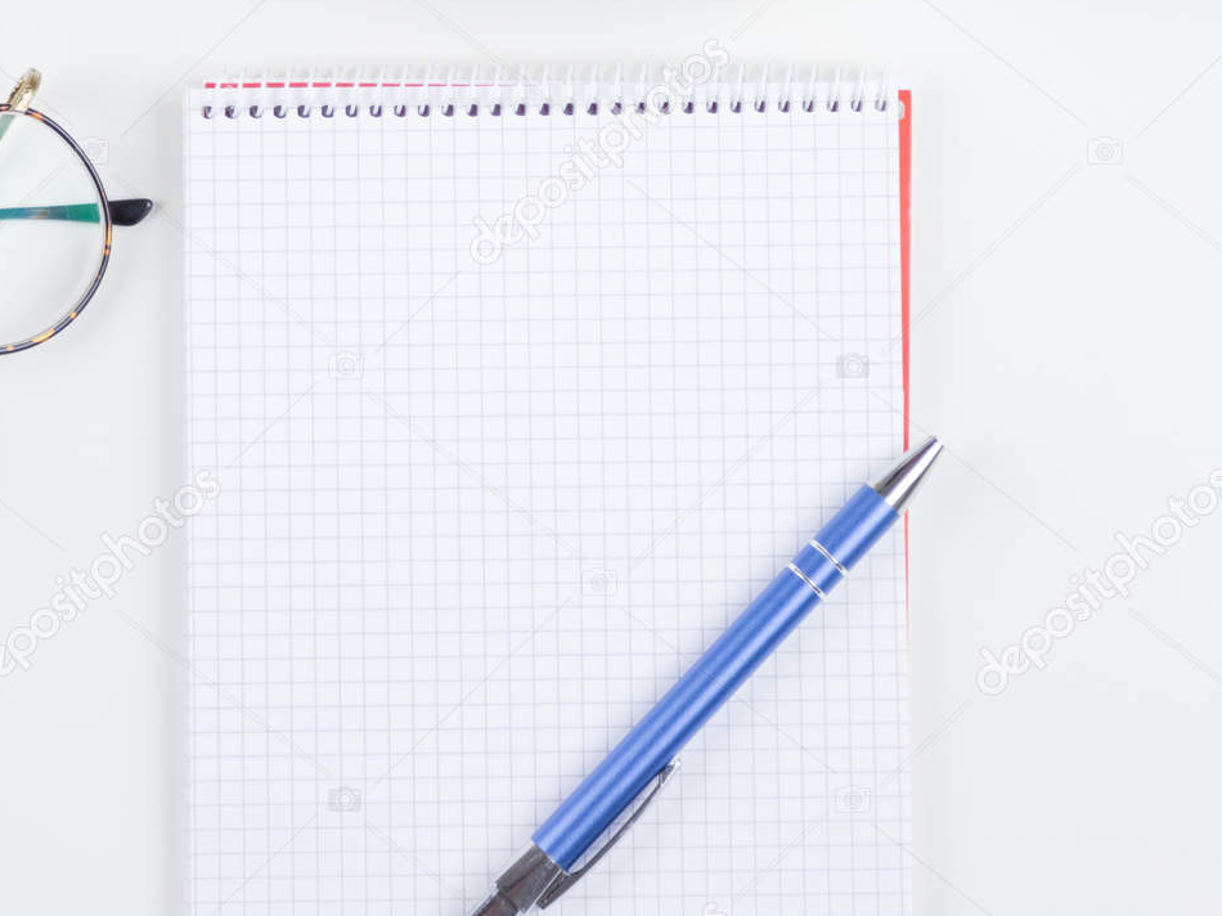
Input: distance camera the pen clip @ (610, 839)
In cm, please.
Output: Its depth is about 47.1 cm.
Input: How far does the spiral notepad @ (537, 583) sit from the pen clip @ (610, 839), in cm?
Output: Just about 5.5 cm.
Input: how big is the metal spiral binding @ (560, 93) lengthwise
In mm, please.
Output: Roughly 145 mm at its longest.
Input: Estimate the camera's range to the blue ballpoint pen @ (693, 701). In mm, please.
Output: Roughly 471 mm.
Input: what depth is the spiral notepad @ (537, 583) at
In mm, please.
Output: I'd say 479 mm.
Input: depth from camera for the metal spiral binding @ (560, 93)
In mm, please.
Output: Somewhere near 480 mm.
